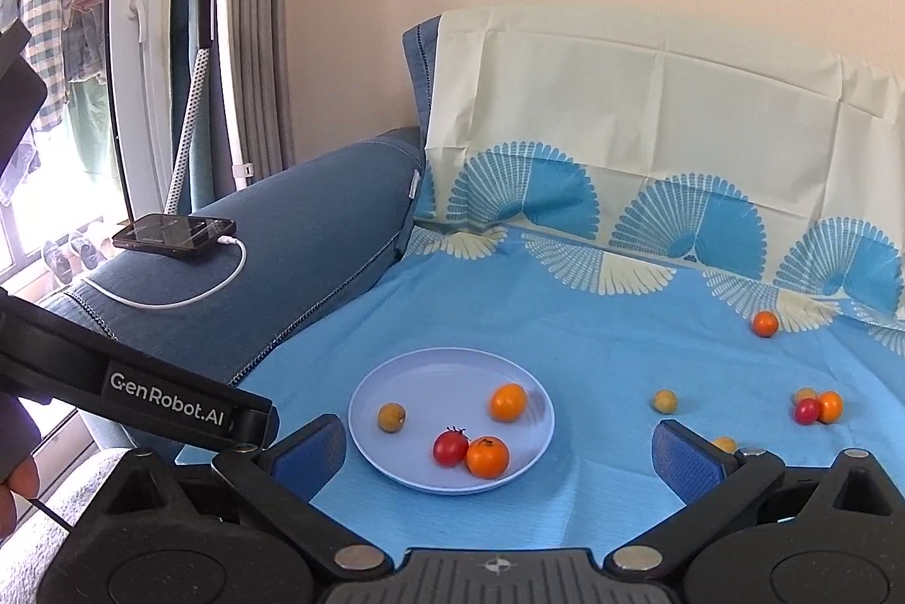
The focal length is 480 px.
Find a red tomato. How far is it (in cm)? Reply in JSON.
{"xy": [450, 449], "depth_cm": 39.9}
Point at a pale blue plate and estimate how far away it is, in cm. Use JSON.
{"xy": [443, 389], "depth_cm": 48.9}
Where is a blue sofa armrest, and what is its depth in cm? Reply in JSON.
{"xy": [324, 227], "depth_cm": 57.7}
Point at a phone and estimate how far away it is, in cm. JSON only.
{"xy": [177, 235], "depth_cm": 41.3}
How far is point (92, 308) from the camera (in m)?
0.309
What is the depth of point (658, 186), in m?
0.714
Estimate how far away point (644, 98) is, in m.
0.678
